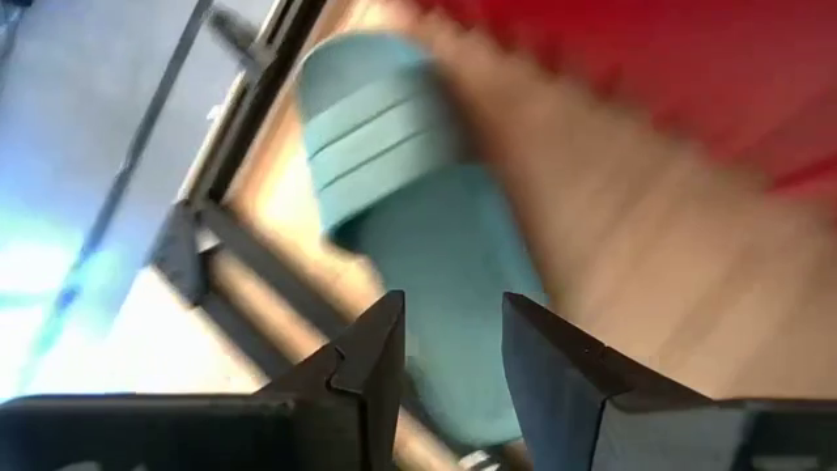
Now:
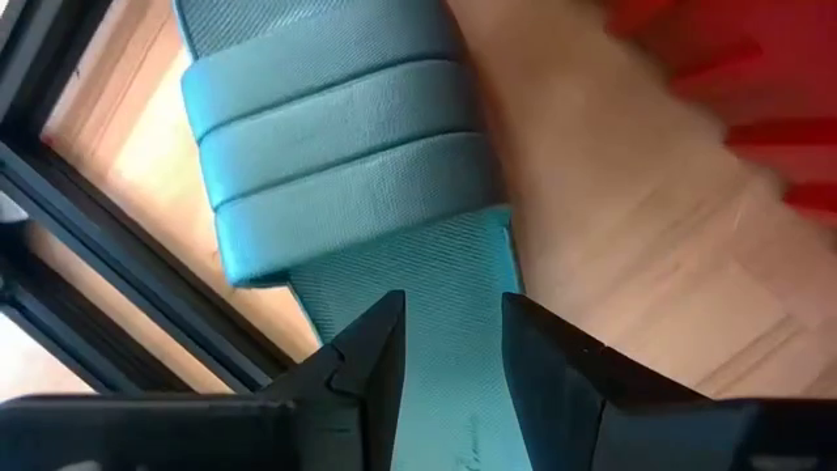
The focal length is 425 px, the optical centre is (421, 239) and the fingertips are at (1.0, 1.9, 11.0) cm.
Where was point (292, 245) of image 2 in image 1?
[355, 200]
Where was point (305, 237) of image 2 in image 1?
[363, 193]
